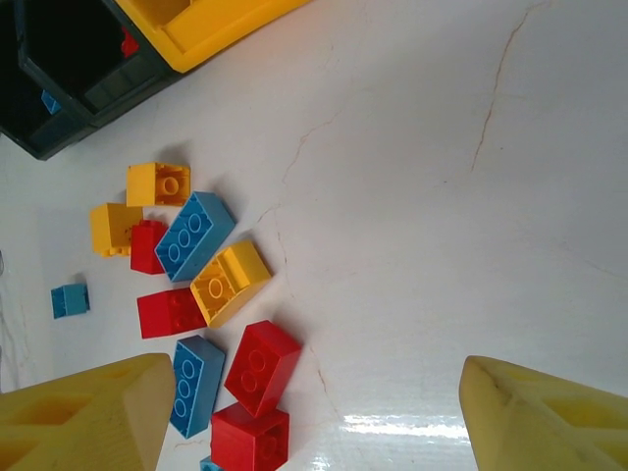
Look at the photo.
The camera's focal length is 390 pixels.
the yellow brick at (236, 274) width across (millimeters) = 36
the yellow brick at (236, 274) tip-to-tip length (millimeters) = 55
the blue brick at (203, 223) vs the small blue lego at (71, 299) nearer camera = blue brick
